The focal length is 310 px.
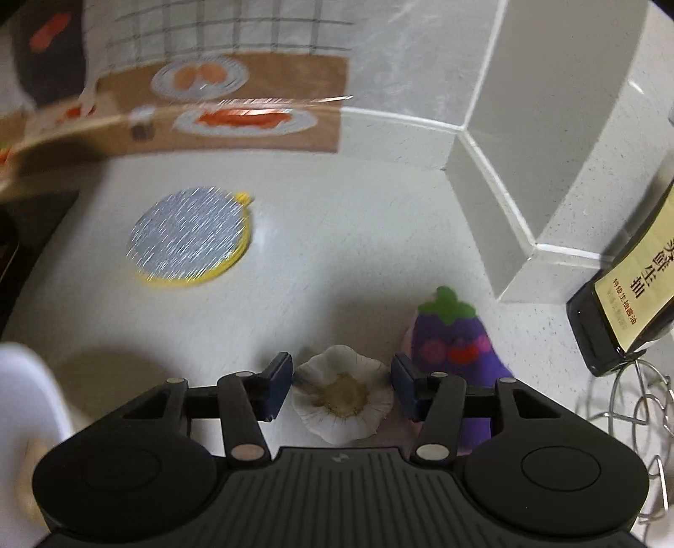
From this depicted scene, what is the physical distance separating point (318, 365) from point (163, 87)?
354 millimetres

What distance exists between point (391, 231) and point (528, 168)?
0.450 ft

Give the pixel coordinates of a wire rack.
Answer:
[632,401]

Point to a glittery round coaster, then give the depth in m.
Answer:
(190,236), 0.236 m

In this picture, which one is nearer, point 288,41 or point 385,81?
point 288,41

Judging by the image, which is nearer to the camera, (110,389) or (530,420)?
(530,420)

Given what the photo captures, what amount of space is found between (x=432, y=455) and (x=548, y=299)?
258mm

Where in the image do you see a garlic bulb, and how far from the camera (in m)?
[343, 396], 0.145 m

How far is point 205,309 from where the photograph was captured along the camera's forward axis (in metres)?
0.209

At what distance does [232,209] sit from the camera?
254mm

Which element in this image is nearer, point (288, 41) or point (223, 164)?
point (288, 41)

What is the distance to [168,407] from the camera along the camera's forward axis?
0.070 meters

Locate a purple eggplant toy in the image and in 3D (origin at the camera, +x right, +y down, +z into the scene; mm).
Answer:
[455,346], at (67, 35, 176)

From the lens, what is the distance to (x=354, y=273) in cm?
24.5

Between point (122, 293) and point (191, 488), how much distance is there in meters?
0.218

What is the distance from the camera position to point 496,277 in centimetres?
25.2

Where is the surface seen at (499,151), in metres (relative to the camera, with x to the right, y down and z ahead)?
(0.154, -0.132, 0.261)

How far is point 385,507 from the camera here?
0.044 m

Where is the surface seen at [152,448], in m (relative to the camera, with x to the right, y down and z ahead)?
(-0.041, 0.035, 0.053)

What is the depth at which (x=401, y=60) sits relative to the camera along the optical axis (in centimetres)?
26.8

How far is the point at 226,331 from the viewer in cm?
20.1

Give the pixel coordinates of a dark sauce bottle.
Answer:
(628, 304)

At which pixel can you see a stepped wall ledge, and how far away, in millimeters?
(491, 218), 262 millimeters
